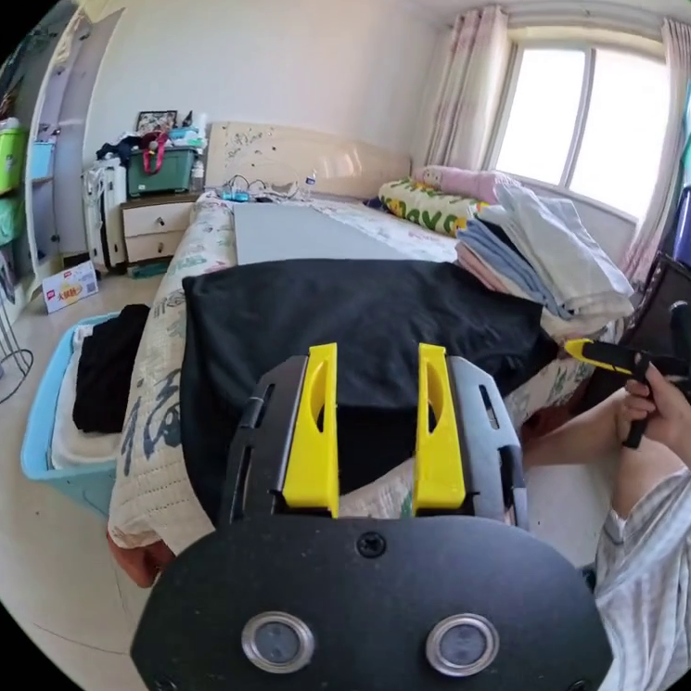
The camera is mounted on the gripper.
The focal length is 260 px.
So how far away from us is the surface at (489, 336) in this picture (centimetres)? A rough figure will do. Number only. 33
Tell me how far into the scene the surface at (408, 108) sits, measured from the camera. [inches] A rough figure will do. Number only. 76
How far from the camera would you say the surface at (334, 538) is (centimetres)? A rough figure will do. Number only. 5
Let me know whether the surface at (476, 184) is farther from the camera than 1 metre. Yes
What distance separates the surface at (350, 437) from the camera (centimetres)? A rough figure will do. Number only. 20
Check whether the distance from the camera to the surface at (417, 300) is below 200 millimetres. No
